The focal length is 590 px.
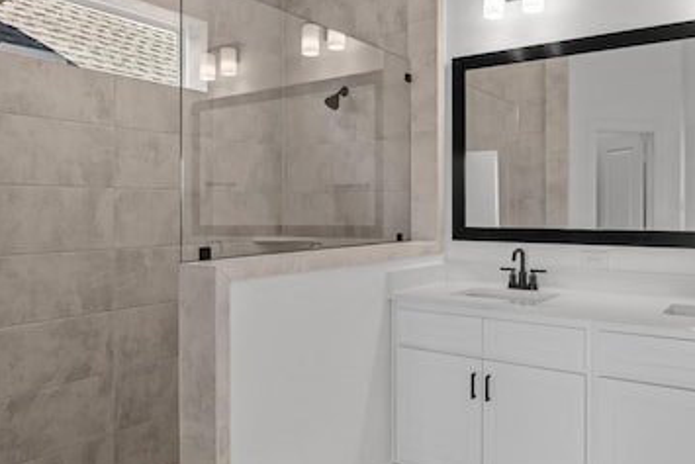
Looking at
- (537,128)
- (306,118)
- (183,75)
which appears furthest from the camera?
(537,128)

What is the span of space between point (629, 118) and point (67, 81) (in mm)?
2492

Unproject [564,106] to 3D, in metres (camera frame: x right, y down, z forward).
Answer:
(1.05, -0.60, 2.74)

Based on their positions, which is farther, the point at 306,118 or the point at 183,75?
the point at 306,118

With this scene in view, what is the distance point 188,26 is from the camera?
1942 millimetres

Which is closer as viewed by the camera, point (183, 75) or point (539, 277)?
point (183, 75)

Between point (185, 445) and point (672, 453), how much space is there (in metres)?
1.67

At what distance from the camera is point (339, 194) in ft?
8.50

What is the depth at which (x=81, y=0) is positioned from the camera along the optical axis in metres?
2.66

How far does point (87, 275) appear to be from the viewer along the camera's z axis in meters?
2.73

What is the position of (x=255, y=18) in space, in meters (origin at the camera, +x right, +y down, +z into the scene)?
(-0.33, -0.78, 2.15)

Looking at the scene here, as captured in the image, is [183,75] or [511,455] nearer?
[183,75]

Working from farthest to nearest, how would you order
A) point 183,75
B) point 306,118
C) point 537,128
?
point 537,128 → point 306,118 → point 183,75

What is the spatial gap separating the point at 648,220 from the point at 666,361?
2.41ft

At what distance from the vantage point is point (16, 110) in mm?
2468

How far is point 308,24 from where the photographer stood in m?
2.41

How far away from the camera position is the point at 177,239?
3.07m

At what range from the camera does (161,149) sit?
118 inches

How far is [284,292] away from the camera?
2.22 metres

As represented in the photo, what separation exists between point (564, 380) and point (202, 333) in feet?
4.48

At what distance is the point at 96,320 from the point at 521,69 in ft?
7.67

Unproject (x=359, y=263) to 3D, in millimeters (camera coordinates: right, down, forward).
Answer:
(59, 133, 2584)

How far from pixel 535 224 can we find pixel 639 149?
0.59 meters
